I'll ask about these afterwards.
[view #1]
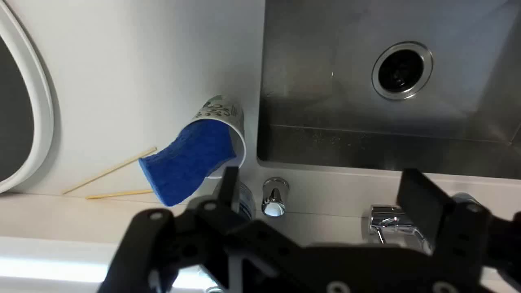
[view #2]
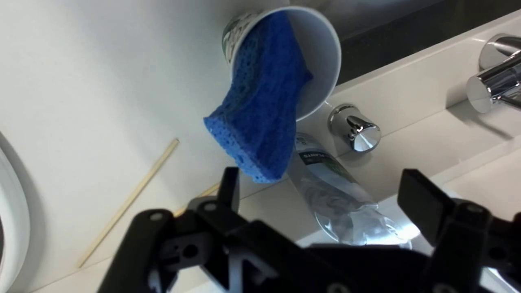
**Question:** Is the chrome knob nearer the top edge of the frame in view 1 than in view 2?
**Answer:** No

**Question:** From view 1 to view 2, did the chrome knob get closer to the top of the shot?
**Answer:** Yes

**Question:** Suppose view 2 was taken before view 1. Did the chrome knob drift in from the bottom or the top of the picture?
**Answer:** The top

